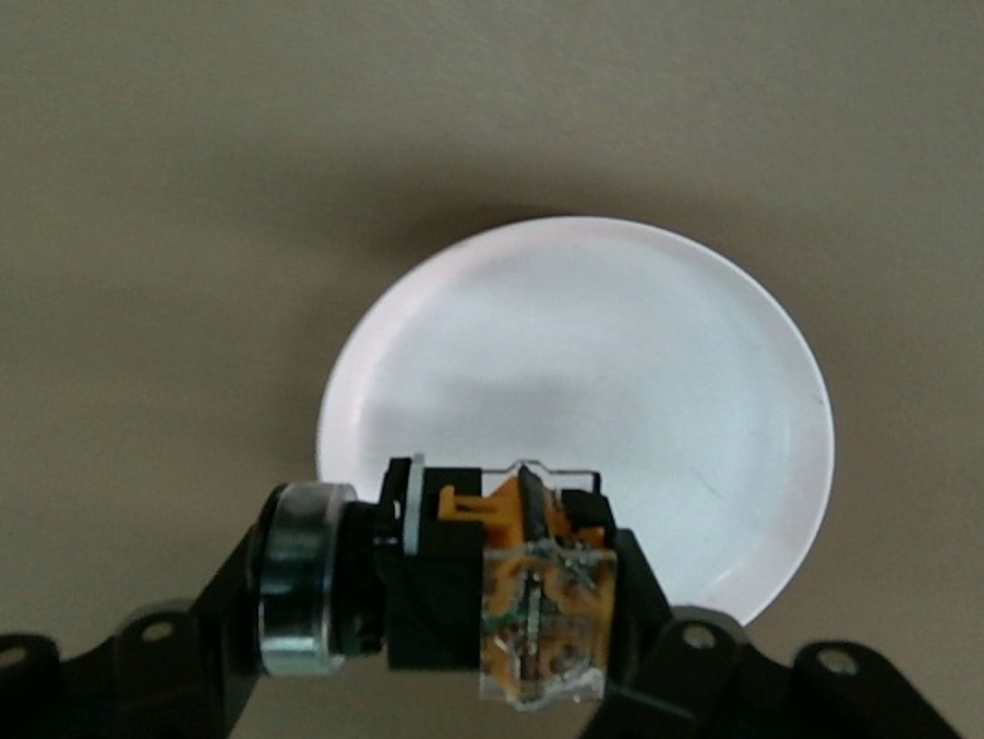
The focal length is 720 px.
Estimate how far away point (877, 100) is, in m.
0.238
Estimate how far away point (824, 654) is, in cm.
10.4
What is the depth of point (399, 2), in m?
0.237
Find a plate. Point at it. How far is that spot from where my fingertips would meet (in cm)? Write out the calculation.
Where the fingertips would meet: pixel (448, 558), depth ≈ 16.4 cm
Plate: pixel (604, 346), depth ≈ 26.2 cm
Forward = object depth - fingertip depth = 26.2 - 16.4 = 9.8 cm
Right of the fingertips ≈ 5.1 cm
Down from the fingertips ≈ -4.2 cm
Straight-line distance = √(forward² + right² + down²) = √(9.8² + 5.1² + (-4.2)²) = 11.8 cm
